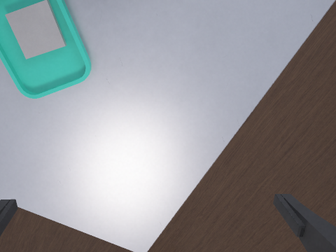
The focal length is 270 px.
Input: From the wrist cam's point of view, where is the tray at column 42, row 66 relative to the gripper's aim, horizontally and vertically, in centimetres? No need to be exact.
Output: 12 left, 0 up
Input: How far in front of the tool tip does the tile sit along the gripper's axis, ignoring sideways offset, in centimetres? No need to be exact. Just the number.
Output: 25
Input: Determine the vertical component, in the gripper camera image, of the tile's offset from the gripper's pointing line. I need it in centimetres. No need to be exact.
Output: 5 up
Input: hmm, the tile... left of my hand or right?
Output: left
